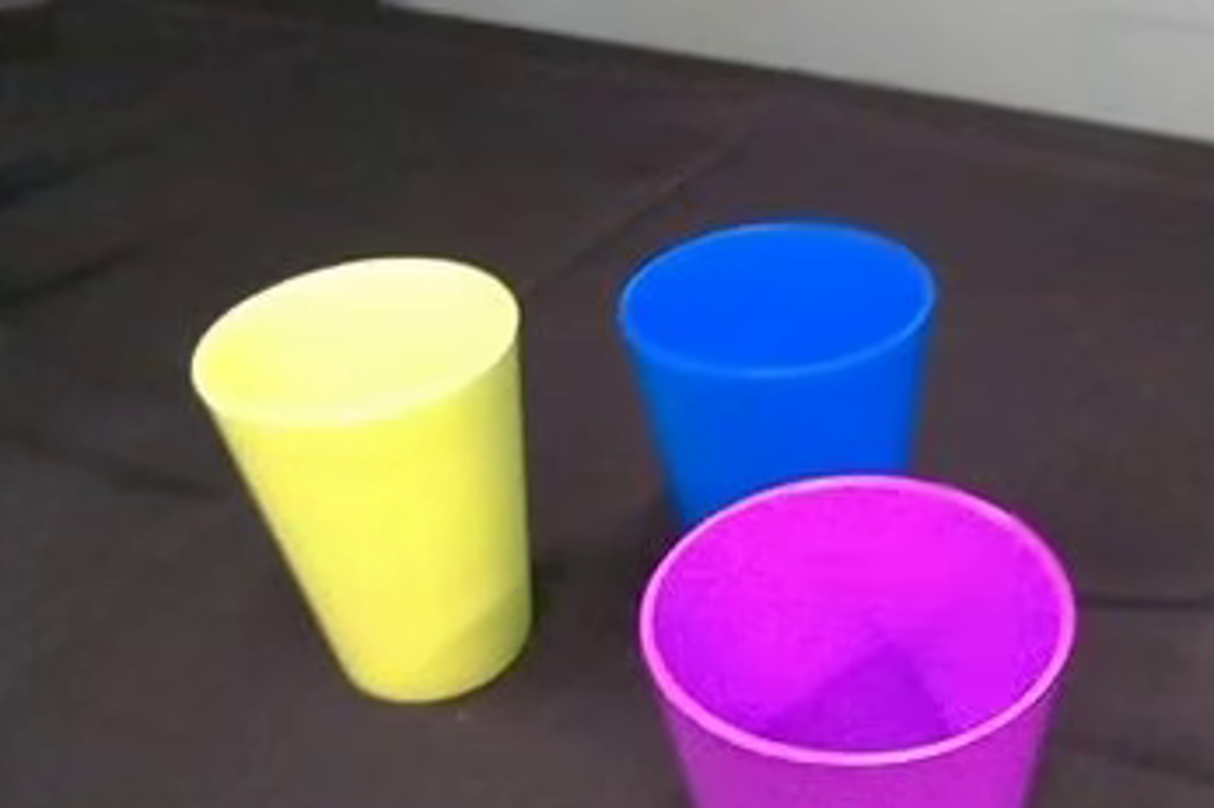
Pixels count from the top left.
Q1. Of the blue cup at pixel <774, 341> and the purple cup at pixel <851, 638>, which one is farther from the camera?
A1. The blue cup

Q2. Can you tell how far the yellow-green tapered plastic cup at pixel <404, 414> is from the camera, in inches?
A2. 9.9 in

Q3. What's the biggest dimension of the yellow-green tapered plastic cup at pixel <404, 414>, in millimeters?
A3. 94 mm

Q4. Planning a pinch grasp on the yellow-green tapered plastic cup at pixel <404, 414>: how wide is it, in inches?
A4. 2.1 in

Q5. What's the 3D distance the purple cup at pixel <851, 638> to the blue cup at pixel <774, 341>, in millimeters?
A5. 100 mm

